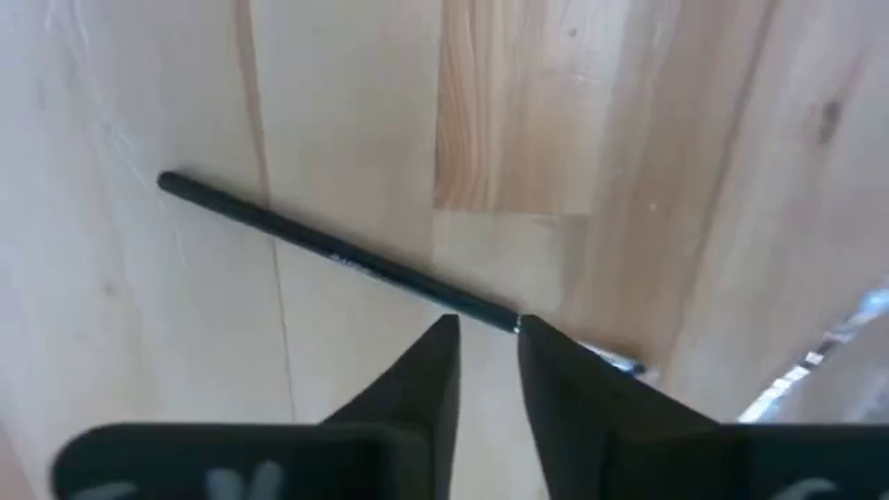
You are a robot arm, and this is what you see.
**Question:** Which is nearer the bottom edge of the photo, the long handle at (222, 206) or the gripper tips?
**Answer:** The gripper tips.

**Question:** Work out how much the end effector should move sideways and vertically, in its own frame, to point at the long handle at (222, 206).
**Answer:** 7.0 cm left, 2.5 cm up.

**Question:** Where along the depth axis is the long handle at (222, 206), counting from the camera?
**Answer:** 12.0 cm.

